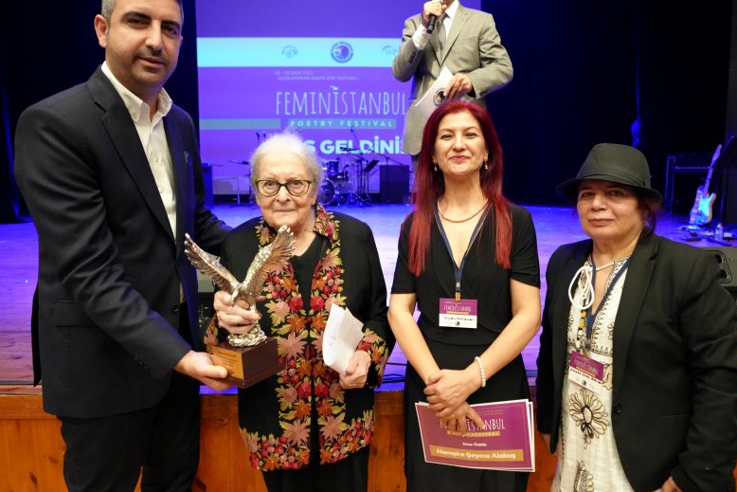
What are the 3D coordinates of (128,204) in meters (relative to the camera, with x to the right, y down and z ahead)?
(-0.57, -0.10, 1.28)

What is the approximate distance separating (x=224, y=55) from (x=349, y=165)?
8.25ft

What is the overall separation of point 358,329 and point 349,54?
7.19 meters

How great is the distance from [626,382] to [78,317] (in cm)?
133

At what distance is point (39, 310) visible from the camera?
1335 mm

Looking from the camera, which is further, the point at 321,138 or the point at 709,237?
the point at 321,138

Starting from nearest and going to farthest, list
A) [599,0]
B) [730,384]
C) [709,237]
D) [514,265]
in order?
1. [730,384]
2. [514,265]
3. [709,237]
4. [599,0]

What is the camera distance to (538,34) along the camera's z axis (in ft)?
25.6

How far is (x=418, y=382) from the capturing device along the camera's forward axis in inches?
60.6

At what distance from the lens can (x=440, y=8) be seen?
7.09ft

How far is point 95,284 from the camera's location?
1.19 m

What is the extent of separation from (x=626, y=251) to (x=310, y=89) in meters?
7.26

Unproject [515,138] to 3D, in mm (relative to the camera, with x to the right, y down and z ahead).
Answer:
(2370, -1724, 8360)

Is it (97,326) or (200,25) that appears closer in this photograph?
(97,326)

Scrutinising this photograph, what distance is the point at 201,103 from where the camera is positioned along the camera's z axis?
8175 millimetres

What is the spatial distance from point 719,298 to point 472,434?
2.34 feet

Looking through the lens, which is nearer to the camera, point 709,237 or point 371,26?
point 709,237

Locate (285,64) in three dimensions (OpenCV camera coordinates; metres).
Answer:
(-1.25, -2.74, 7.95)

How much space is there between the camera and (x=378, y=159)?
27.8ft

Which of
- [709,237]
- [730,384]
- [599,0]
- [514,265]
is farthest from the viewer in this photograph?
[599,0]

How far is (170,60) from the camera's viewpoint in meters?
1.28

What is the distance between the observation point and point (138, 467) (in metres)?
1.44

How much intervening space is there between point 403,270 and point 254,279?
464 millimetres
